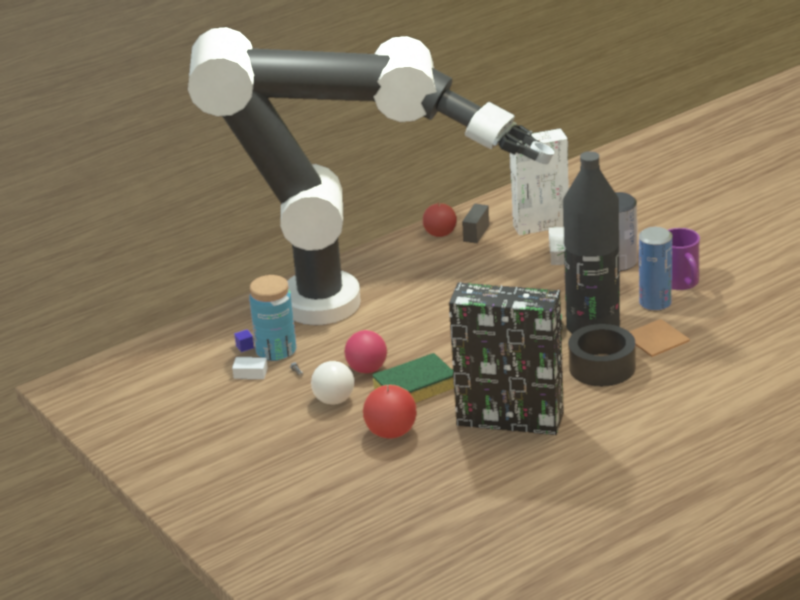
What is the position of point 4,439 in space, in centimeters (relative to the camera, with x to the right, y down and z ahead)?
(-83.7, 29.5, 438.8)

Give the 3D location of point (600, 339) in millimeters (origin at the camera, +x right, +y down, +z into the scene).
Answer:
(317, 63, 3280)

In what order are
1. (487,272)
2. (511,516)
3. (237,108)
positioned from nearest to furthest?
(511,516) < (237,108) < (487,272)

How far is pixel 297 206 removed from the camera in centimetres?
331.2

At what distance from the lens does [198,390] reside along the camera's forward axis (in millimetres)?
3284

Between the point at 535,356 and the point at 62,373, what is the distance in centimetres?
80.4

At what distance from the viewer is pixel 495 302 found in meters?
3.029

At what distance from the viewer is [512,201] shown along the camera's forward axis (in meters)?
3.630

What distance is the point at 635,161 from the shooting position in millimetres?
3829

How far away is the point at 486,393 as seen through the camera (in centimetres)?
310.8

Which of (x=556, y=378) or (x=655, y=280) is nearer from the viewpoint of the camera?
(x=556, y=378)

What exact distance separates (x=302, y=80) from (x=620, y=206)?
0.584 meters

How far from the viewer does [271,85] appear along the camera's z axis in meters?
3.243

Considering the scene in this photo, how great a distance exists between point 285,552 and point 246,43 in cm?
83.4

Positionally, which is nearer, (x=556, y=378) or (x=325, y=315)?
(x=556, y=378)

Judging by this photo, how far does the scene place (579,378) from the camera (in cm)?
323.0

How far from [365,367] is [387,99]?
435 mm
